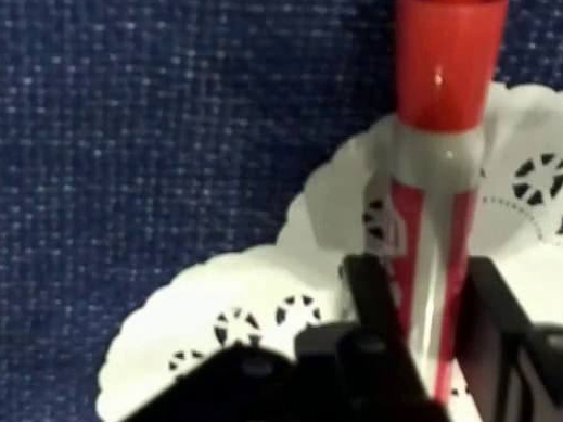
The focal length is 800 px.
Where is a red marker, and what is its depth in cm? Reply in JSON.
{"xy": [451, 10], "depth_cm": 13.0}
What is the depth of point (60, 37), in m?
0.15
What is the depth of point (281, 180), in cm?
16.4
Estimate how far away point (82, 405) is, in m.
0.20
